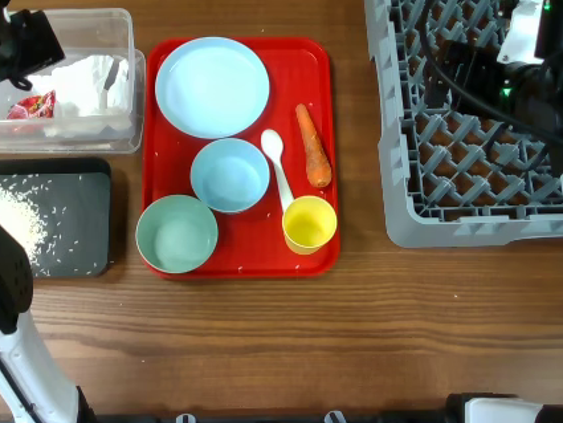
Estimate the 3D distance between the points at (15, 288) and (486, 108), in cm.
48.5
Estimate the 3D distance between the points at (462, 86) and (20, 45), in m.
0.490
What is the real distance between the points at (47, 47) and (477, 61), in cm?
49.3
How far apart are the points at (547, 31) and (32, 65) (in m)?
0.561
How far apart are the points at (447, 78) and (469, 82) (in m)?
0.025
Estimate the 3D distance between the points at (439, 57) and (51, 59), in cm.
45.1
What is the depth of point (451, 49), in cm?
61.5
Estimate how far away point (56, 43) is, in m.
0.755
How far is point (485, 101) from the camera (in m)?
0.613
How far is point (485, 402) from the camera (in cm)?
65.2
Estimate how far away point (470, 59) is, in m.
0.601
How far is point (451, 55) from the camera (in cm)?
61.7
